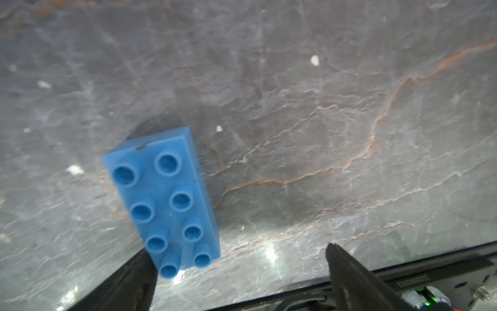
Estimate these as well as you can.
Question: vertical offset of the blue lego brick at pixel (x=152, y=165) from the tool axis in the gripper's own frame?
Answer: 0.054 m up

Question: Test item: indicate whether the blue lego brick at pixel (x=152, y=165) is located left or right of the gripper.
Answer: left

Question: Need depth of the blue lego brick at pixel (x=152, y=165) from the camera.
Answer: 0.069 m

